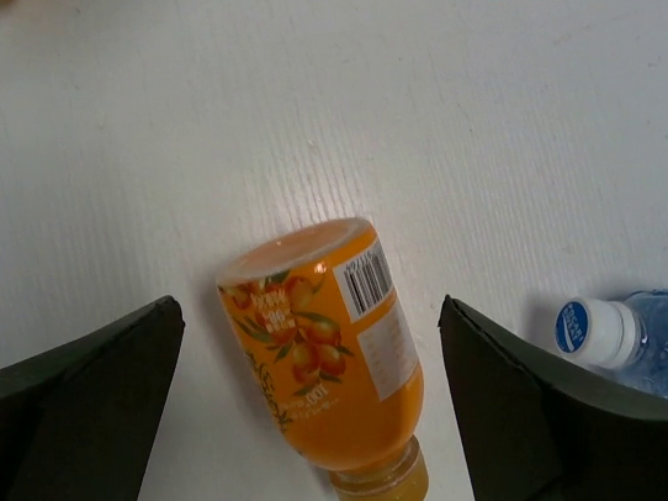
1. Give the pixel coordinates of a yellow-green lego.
No yellow-green lego in this image
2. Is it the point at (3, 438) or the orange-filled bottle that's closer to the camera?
The point at (3, 438)
